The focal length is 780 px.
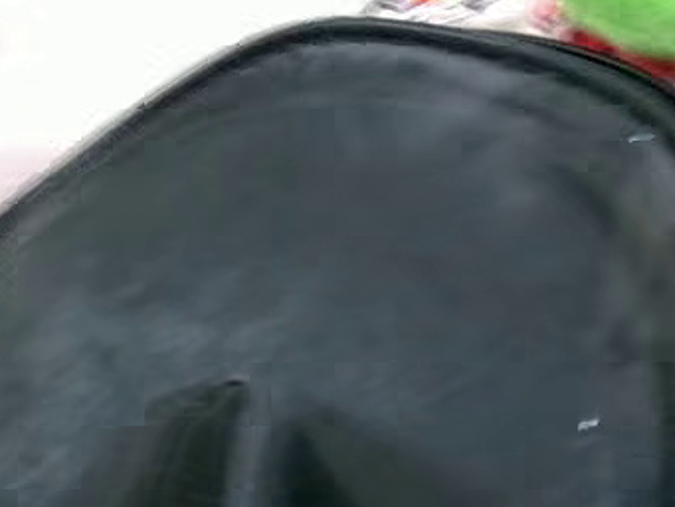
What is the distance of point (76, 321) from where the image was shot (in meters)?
0.144

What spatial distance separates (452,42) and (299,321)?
5.9 cm

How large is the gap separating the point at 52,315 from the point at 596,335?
9.9 centimetres

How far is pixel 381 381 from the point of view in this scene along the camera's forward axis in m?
0.111

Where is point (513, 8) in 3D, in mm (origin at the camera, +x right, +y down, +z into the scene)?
(41, -56, 183)

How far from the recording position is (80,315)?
0.475 feet

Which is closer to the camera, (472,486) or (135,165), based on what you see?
(472,486)

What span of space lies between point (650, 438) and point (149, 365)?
0.267ft

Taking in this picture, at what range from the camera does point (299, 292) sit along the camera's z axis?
12.8 cm

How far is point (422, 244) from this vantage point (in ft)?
0.405

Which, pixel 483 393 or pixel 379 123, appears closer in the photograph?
pixel 483 393

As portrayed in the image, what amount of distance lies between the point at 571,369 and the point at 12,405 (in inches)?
3.79

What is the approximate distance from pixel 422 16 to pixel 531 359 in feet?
0.381

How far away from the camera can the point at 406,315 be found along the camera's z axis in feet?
0.381

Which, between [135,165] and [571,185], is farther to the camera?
[135,165]

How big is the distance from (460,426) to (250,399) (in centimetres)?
3.4

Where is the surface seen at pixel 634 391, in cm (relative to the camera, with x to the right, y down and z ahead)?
(3.6, 1.7, 9.2)

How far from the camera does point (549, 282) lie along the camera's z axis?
0.108 metres

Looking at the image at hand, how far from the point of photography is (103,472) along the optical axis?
3.01 inches

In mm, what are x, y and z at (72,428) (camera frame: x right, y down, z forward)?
(-44, 29, 130)

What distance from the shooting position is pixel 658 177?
0.110 m
